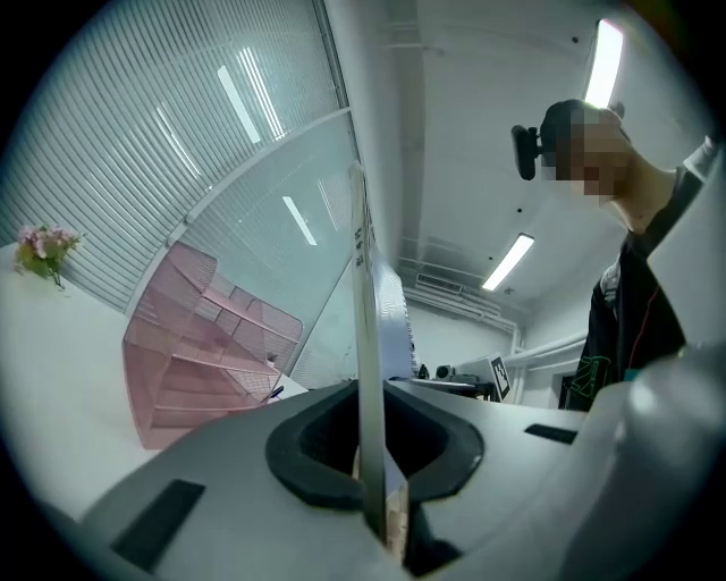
How far off is point (445, 245) from whoever took this picture? Give it in meters. Answer in JSON.
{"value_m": 2.88}

Range to point (456, 275)? Give it in meters. Answer in JSON.
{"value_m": 3.29}

hey which is further back, point (452, 153) or point (487, 272)
Answer in JSON.
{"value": "point (487, 272)"}

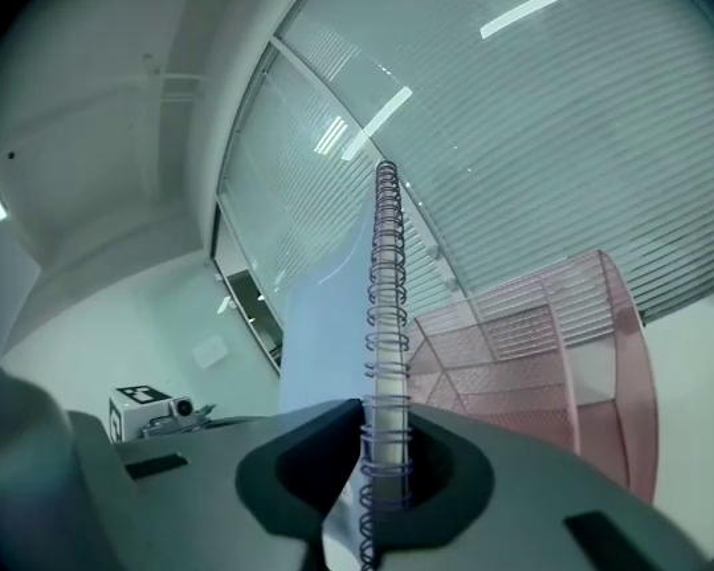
How far off is point (248, 326) from whoever took this picture? Give it in meters. Answer in JSON.
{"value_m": 1.89}

Range to point (237, 172)? Give it in meters. Answer in JSON.
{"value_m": 1.07}

hey which is further back, point (268, 265) or point (443, 343)
Answer in JSON.
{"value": "point (268, 265)"}

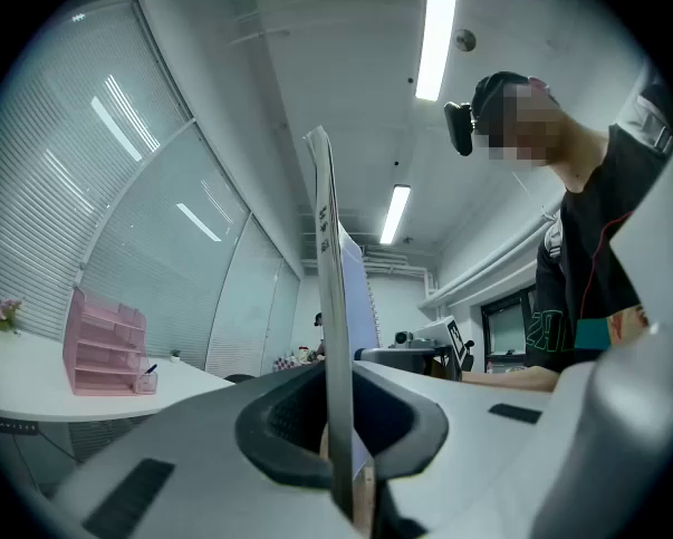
How far off is point (421, 267) from whoever took this picture? Give it in meters. Answer in JSON.
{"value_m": 3.51}

Range to point (301, 340)? Give it in meters. Answer in JSON.
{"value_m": 3.27}

hey which is further back, point (446, 258) or point (402, 343)
Answer in JSON.
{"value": "point (446, 258)"}

